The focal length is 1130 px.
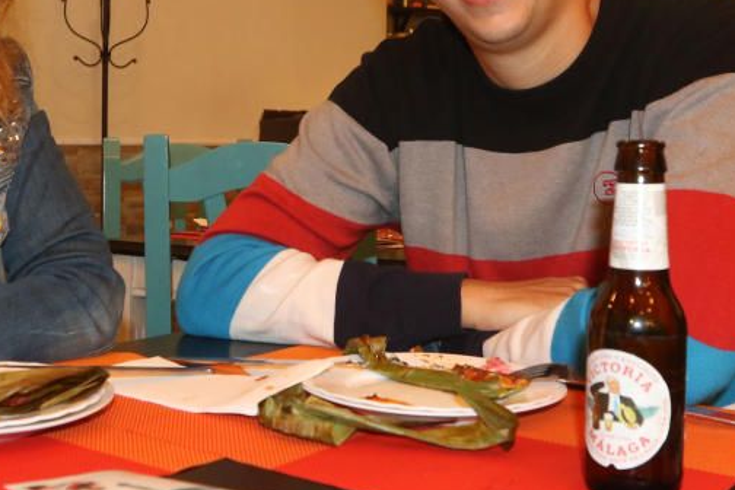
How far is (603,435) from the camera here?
0.80 m

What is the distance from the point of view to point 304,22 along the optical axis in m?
6.32

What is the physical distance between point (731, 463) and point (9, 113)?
3.49 feet

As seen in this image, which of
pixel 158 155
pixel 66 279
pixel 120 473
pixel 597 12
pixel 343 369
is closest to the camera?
pixel 120 473

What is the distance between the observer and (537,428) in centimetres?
100

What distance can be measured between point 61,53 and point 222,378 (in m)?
4.87

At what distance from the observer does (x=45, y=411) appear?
90cm

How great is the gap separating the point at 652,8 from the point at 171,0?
468 cm

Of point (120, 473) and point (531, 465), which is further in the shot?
point (531, 465)

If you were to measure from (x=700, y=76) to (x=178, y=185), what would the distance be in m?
1.12

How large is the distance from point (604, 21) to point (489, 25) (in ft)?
0.56

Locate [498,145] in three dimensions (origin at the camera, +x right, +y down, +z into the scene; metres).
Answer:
(0.18, -0.14, 1.63)

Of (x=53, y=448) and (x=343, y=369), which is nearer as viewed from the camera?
(x=53, y=448)

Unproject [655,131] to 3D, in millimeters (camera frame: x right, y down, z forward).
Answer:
(357, -143, 1448)

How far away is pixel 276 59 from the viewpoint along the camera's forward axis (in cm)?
624

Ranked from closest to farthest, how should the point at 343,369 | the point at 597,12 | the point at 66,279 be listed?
the point at 343,369 → the point at 66,279 → the point at 597,12

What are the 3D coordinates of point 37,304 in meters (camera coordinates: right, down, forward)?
(-0.38, 0.07, 1.29)

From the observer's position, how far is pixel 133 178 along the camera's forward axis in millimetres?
2779

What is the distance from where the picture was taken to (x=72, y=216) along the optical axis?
1.52m

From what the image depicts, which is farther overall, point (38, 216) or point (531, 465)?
point (38, 216)

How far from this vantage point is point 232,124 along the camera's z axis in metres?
6.14

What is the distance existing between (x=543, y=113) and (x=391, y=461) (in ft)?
2.71

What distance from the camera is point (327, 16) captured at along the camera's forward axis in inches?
252
